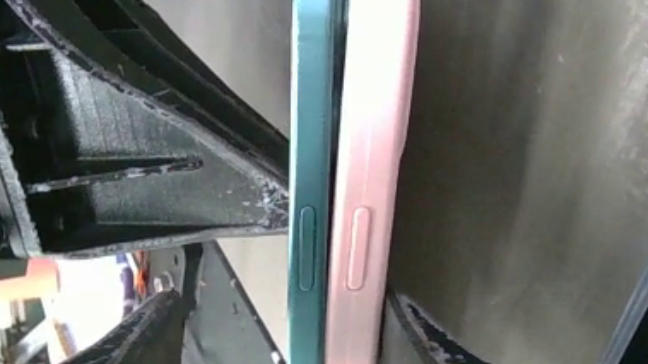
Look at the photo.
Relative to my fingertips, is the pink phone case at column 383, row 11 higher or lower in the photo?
higher
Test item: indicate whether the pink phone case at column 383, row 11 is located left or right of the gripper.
right
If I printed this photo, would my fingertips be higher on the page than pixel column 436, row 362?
yes
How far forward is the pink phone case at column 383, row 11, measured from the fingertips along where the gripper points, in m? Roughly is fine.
0.02
